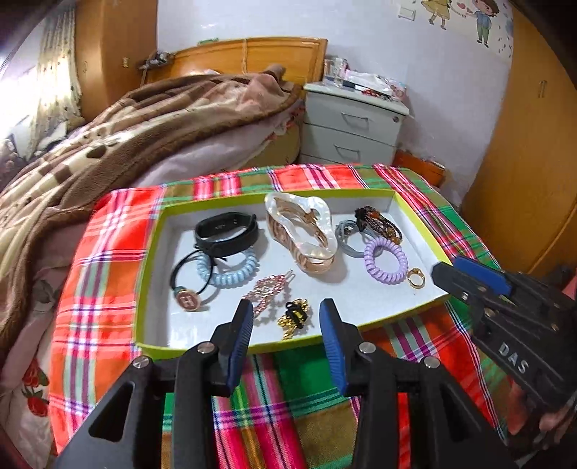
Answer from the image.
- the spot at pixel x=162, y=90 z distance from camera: 86 centimeters
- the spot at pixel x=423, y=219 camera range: 27 centimeters
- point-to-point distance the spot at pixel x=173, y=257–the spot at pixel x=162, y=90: 125 centimeters
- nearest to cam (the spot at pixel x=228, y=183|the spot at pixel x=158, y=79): The spot at pixel x=228, y=183
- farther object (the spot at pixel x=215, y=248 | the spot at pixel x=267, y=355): The spot at pixel x=215, y=248
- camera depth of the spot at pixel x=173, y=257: 20 centimeters
